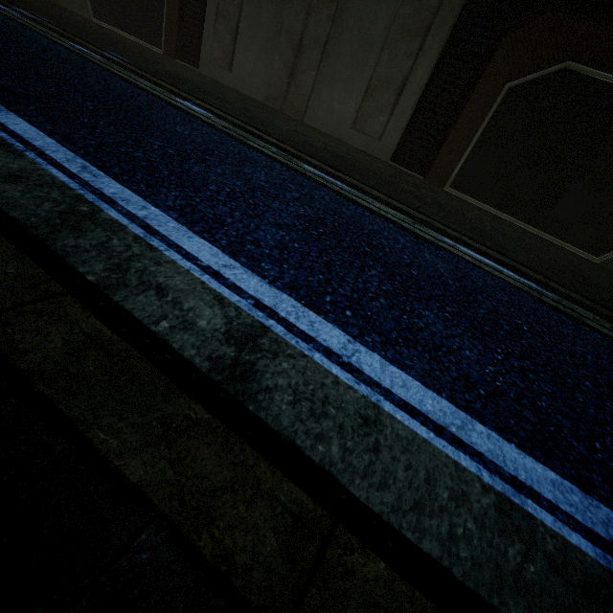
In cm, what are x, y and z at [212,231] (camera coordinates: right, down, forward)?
(-62, -50, 202)

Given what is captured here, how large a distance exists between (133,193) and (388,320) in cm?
187

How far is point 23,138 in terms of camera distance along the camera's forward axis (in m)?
2.12

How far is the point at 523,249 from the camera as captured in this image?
5406 millimetres

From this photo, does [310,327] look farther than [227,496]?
Yes

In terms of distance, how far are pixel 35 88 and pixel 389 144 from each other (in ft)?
26.7

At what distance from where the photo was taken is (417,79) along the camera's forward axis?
8031mm

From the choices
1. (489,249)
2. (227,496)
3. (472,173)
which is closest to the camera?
(227,496)

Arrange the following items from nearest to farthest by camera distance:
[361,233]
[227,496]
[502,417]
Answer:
1. [227,496]
2. [502,417]
3. [361,233]

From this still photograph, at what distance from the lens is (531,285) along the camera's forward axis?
381 cm

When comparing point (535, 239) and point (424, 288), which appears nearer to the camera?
point (424, 288)

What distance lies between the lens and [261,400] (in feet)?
3.82

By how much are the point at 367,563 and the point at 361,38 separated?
36.0 feet

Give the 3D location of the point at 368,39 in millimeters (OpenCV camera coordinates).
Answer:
(1660, -7166, 8234)

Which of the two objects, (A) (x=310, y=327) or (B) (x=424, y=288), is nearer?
(A) (x=310, y=327)

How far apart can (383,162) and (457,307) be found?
7.54m

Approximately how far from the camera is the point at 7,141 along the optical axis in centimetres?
201

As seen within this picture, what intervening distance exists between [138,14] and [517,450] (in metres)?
16.9

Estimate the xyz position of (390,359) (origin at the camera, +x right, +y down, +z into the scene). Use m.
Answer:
(0.44, 0.28, 1.60)

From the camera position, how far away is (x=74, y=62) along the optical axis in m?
4.77

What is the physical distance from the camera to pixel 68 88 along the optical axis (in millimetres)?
3506

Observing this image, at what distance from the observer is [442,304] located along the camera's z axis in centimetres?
240

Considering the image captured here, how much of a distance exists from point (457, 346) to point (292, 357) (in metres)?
1.19
